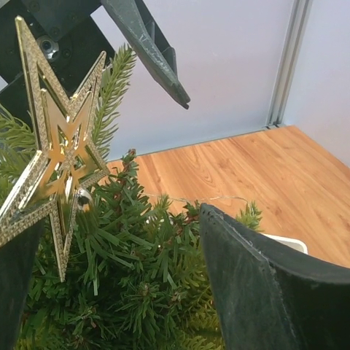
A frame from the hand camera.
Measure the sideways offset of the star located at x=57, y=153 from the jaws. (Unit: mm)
left: 19 mm

